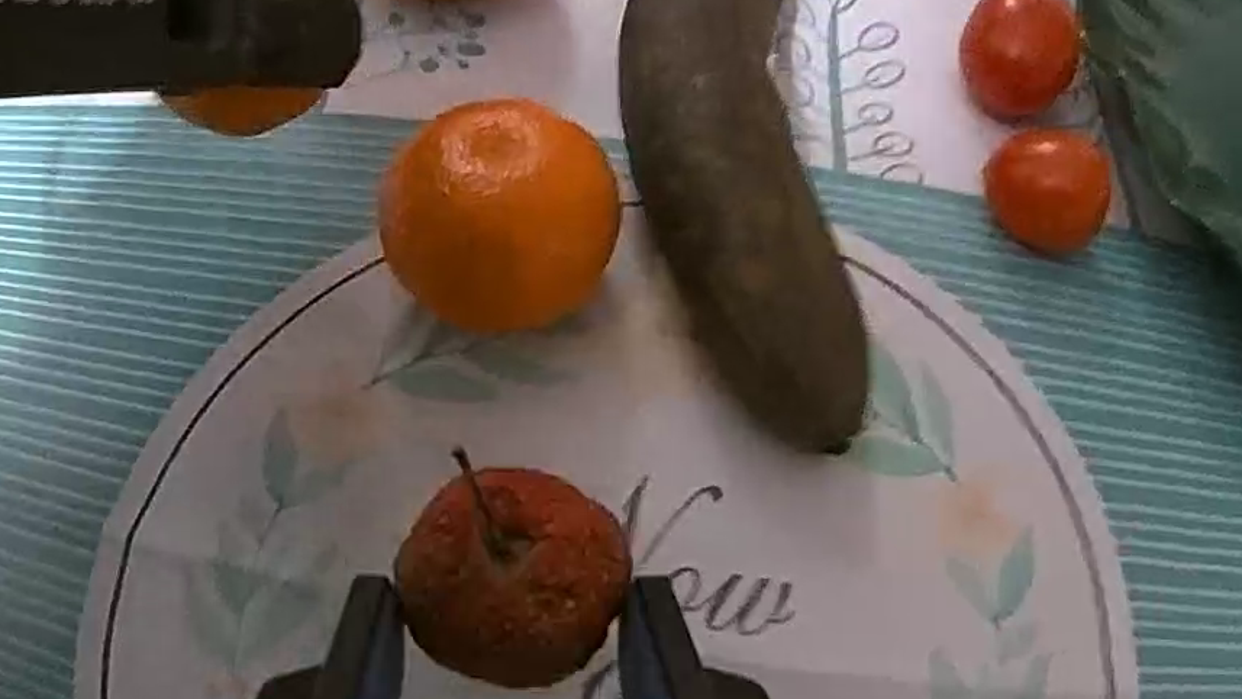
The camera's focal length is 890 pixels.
### How wide is the wrinkled red fruit from the gripper's point of view?
A: 0.019 m
B: 0.029 m
B

### Say the depth of the wrinkled red fruit.
A: 0.227 m
B: 0.107 m
B

